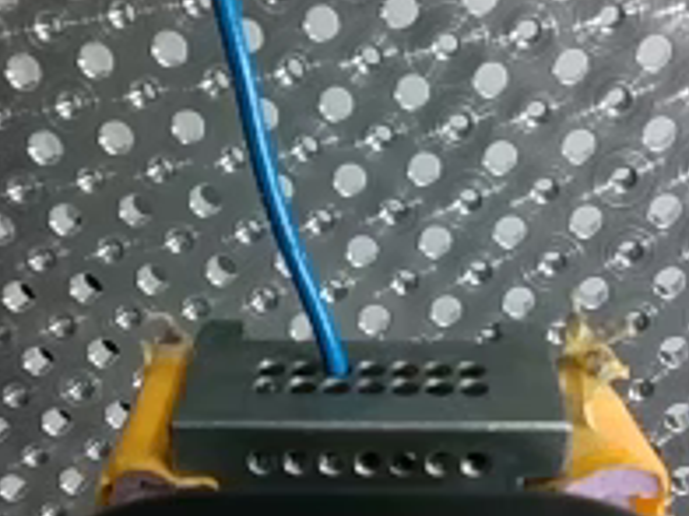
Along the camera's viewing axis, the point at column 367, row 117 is 276 millimeters out.
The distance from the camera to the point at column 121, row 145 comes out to 286 millimeters.
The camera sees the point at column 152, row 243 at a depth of 293 millimeters.
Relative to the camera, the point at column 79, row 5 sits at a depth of 275 millimeters.
